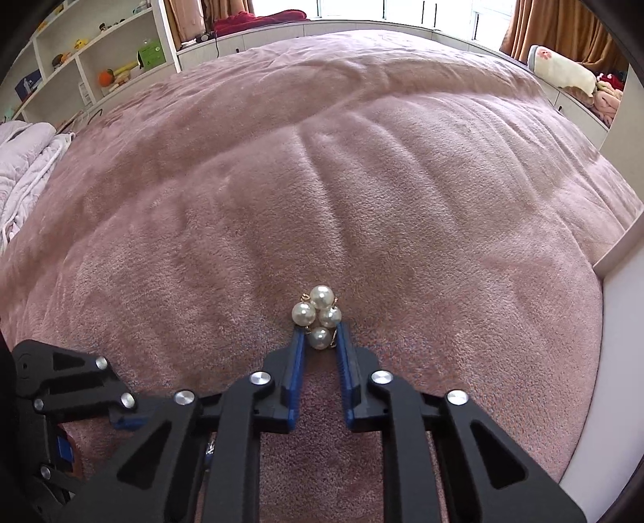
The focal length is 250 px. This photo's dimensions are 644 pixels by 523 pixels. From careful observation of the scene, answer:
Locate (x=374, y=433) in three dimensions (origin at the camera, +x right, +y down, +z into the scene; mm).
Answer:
(24, 76, 94)

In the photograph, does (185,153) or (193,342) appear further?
(185,153)

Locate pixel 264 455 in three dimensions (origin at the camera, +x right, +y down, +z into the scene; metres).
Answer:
(-0.028, 0.090, 0.092)

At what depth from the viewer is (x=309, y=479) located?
0.085 m

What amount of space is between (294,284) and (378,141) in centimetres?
12.4

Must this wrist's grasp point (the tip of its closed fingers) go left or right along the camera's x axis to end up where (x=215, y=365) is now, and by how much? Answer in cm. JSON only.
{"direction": "left", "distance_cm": 5.5}

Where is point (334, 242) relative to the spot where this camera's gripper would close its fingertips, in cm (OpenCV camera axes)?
(0.5, -5.0, 0.3)

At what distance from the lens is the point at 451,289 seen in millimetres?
119

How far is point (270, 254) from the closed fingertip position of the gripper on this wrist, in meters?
0.053

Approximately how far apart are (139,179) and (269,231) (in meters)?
0.152

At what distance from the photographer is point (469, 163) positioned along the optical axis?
0.154 meters

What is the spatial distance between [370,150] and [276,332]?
136 millimetres

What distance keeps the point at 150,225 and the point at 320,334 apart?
0.139 metres

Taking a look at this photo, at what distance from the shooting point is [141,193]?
6.50 inches

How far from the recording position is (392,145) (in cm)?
16.1

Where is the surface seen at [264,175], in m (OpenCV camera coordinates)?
(-0.039, -0.062, 0.156)

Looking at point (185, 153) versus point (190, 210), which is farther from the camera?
point (185, 153)

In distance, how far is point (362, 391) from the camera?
76 millimetres

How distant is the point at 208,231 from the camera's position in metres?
0.140

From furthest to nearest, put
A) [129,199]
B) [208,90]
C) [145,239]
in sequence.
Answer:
[208,90]
[129,199]
[145,239]

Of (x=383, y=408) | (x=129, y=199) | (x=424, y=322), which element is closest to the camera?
(x=383, y=408)

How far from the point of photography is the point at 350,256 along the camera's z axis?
13.0 centimetres

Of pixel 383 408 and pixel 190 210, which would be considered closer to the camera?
pixel 383 408

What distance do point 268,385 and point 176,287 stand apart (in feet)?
0.285

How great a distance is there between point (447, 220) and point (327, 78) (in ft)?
0.694

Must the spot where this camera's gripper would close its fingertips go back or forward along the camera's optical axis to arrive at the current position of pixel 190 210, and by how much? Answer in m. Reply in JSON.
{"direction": "forward", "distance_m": 0.019}

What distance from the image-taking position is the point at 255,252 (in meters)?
0.134
